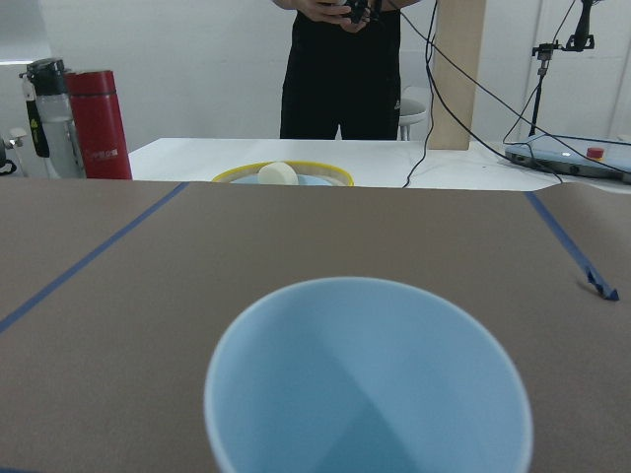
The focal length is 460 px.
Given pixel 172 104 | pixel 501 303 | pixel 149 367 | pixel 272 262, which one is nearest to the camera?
pixel 149 367

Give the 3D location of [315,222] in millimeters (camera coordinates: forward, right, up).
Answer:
(451, 0, 16)

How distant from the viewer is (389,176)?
921 mm

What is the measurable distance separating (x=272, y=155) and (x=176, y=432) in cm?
91.8

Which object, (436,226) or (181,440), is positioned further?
(436,226)

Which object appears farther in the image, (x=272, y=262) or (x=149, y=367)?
(x=272, y=262)

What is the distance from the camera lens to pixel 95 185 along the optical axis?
571 mm

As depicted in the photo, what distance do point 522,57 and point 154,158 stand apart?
1.894 metres

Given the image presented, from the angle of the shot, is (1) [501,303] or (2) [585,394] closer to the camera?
(2) [585,394]

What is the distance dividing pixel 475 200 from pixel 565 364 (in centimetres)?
25.9

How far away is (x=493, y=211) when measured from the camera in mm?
461

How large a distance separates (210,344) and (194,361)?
0.017 m

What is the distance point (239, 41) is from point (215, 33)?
123 millimetres

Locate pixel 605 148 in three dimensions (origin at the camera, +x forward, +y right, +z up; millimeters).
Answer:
(968, 616, 192)

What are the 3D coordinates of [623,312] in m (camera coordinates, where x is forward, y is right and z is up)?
(0.300, 0.203, -0.049)

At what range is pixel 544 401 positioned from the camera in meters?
0.234

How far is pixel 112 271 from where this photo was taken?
37.2 cm

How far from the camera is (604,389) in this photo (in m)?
0.240

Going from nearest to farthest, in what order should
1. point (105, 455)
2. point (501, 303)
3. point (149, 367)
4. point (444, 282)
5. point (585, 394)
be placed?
point (105, 455), point (585, 394), point (149, 367), point (501, 303), point (444, 282)

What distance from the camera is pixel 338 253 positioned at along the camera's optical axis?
0.389 m

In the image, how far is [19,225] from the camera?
18.32 inches

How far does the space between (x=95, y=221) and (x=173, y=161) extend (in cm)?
62.3

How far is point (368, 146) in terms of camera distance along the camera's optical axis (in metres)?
1.148
